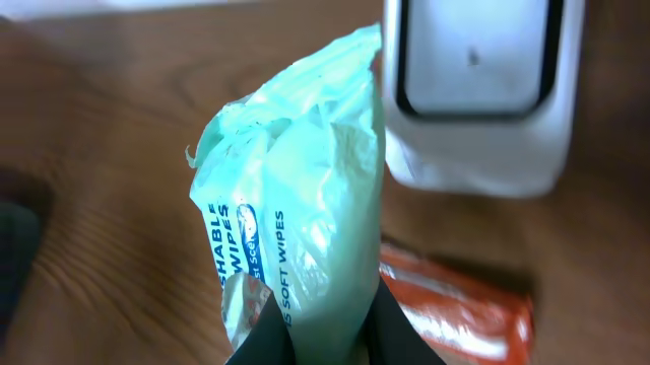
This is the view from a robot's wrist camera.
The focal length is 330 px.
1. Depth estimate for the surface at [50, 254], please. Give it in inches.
Roughly 14 in.
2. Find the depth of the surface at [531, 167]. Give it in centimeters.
It's 15 cm away.
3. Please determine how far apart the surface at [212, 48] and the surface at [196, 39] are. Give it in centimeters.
About 3 cm apart.
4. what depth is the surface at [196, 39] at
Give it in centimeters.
Roughly 35 cm.
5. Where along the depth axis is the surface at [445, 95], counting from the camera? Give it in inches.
Looks like 6 in.
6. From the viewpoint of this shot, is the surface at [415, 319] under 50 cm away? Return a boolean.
true
